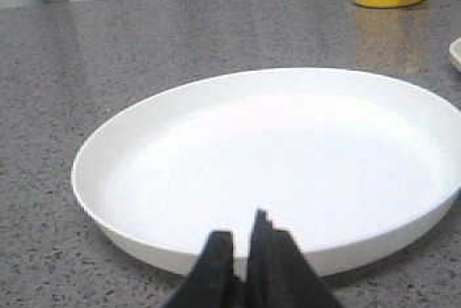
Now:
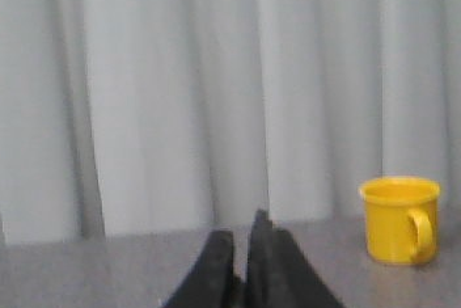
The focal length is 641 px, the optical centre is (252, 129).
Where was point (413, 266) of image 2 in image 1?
[400, 7]
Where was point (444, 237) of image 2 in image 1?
out of view
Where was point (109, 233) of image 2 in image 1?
out of view
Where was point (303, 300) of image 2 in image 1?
on the gripper
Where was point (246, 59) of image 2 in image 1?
out of view
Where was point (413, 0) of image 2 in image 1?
out of view
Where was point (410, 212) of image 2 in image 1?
out of view
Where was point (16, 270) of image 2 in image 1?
out of view
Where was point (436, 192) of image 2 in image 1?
out of view
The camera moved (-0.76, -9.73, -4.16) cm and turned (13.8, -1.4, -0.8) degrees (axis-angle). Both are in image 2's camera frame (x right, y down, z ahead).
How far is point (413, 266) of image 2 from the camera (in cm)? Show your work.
In image 1: (400, 7)
Lens distortion: small
Corrected for the turn = (400, 7) rotated by (-13.8, 1.4, 0.8) degrees = (415, 165)
Disparity in y = 165 - 266 = -101 px
Pixels from centre = 165 - 129 = 36 px
Depth = (focal length * move down - pixels from centre * move ahead) / disparity = (641 * (-9.73) - 36 * (-4.16)) / (-101) = (-6236.93 - (-149.76)) / (-101) = -6087.17 / (-101) = 60.3 cm
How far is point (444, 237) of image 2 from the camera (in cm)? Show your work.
In image 1: out of view, so can't triangulate
Depth ≈ 67.6 cm
